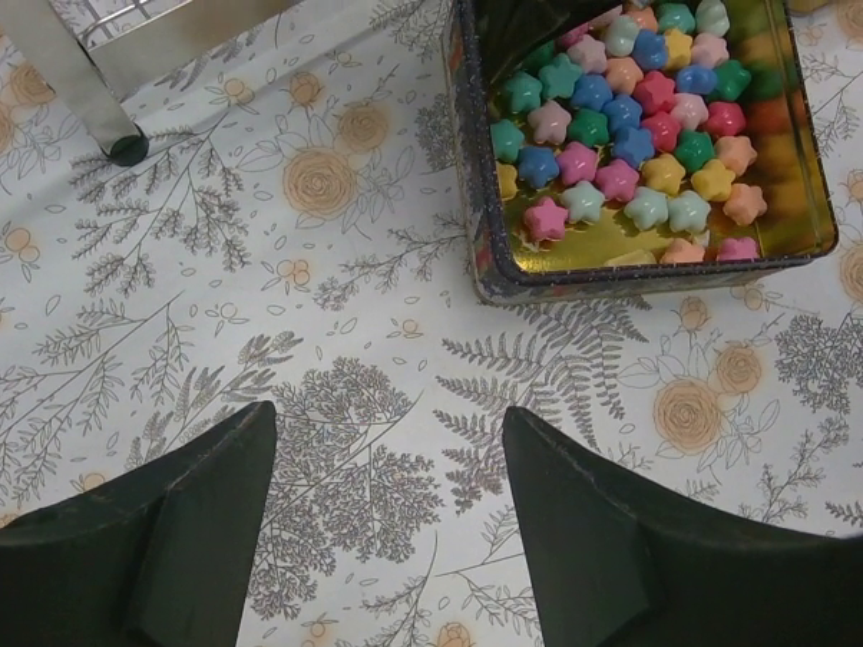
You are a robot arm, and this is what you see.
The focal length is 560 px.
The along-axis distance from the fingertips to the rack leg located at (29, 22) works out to 5.6 inches.
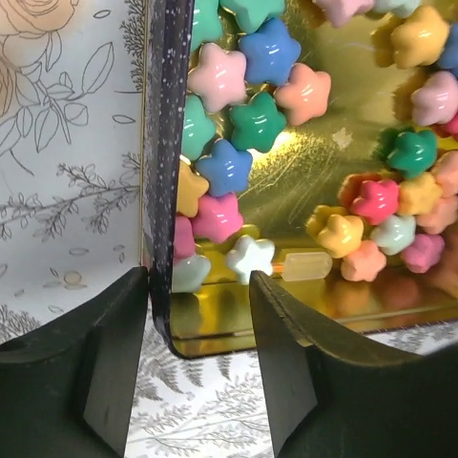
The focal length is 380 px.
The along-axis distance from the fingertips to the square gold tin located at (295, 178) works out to 2.1 inches.
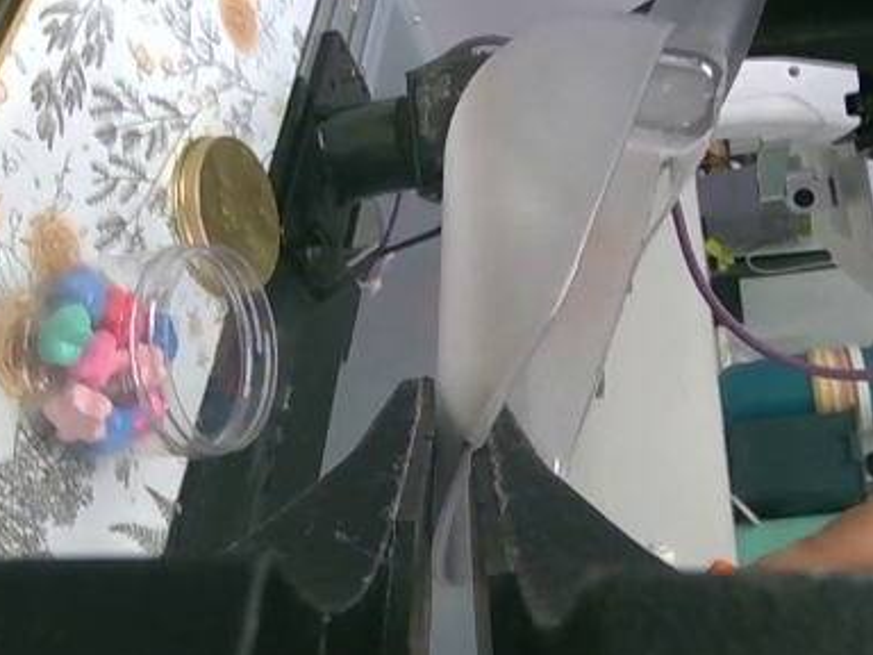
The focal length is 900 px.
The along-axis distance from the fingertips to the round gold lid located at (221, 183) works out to 9.9 inches.
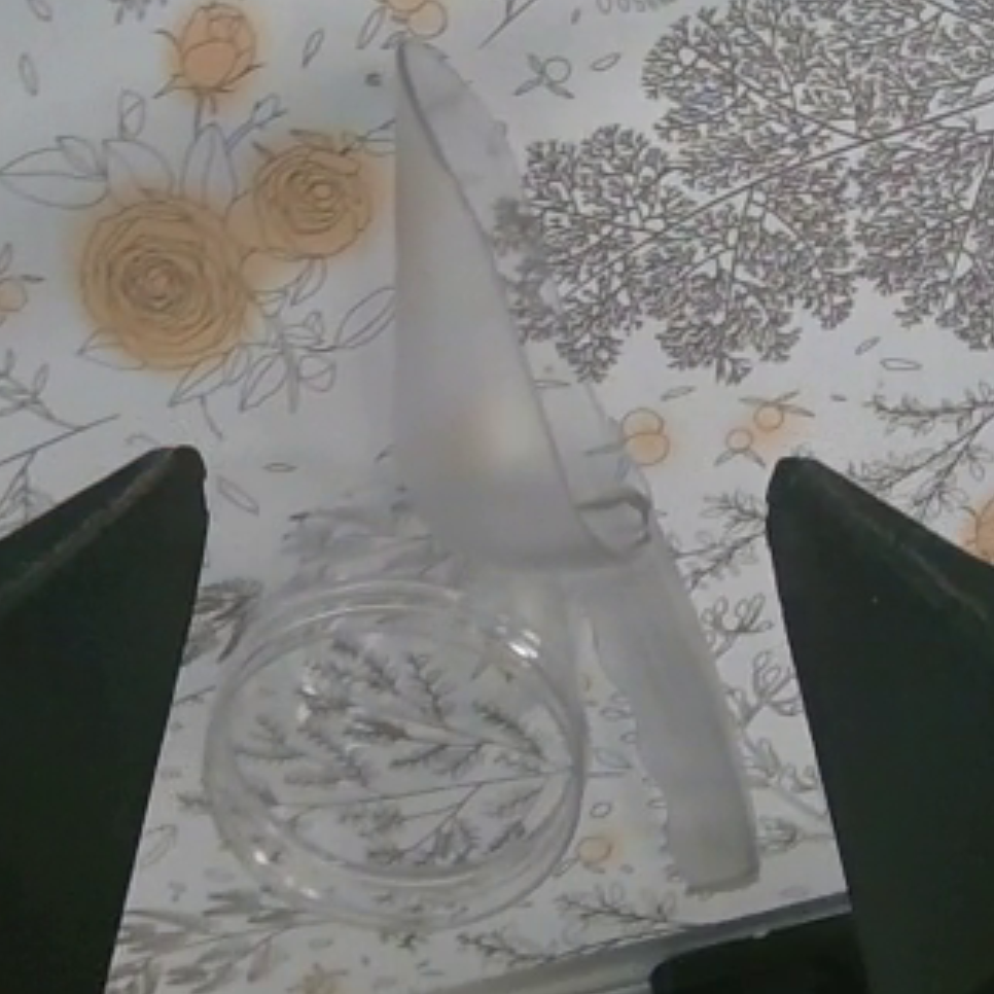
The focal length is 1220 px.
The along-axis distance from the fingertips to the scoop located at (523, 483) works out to 2.9 inches.
